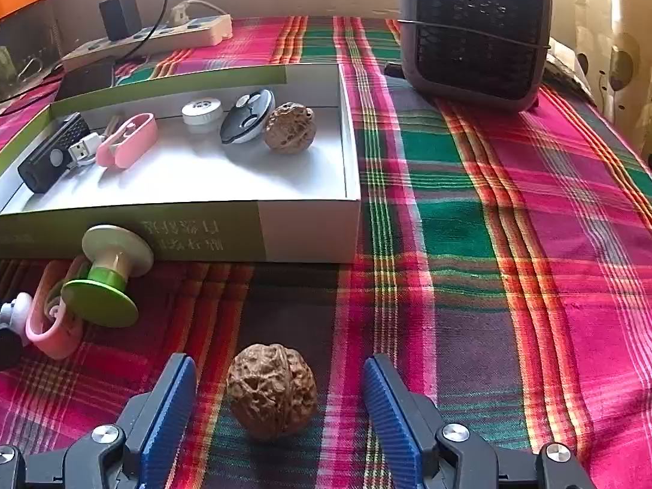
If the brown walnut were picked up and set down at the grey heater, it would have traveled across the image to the right.
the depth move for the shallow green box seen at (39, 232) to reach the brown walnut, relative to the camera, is closer
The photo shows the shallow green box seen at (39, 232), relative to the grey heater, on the left.
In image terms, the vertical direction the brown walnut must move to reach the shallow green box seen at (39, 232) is up.
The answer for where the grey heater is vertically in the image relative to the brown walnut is up.
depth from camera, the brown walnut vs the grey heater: closer
